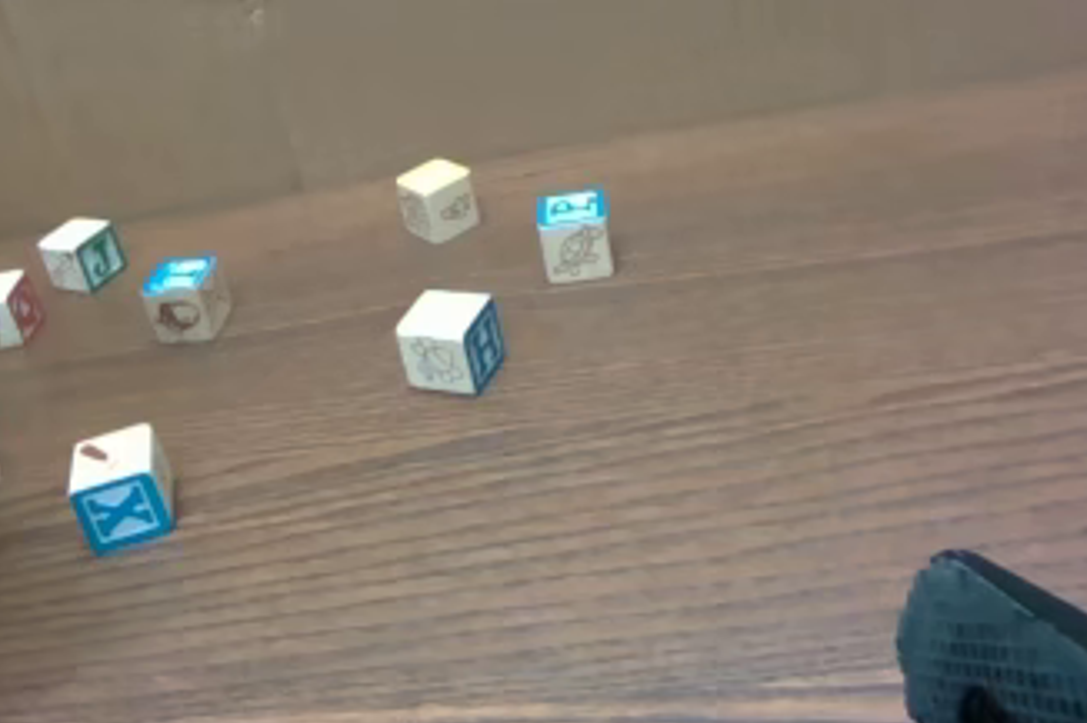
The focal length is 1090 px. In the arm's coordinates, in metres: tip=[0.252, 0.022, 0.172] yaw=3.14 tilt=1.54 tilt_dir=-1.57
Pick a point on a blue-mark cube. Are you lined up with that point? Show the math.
Blue-mark cube: pixel (118, 461)
Where the gripper would land if lowered straight down: below the picture
Gap right in the picture ≈ -0.139 m
Gap up in the picture ≈ 0.244 m
Picture right, in the arm's axes = (cos(yaw), sin(yaw)) = (cos(3.14), sin(3.14)) = (-1.000, 0.002)
Picture up, in the arm's axes = (-sin(yaw), cos(yaw)) = (-0.002, -1.000)
Move = gap right × picture right + gap up × picture up = -0.139 × (-1.000, 0.002) + 0.244 × (-0.002, -1.000) = (0.139, -0.244) m
Target = tip + move = (0.252, 0.022) + (0.139, -0.244) = (0.391, -0.222) m
Length of the move = √(0.139² + (-0.244)²) = 0.281 m
Lined up (within 0.02 m)? 0.281 ≥ 0.02, so no
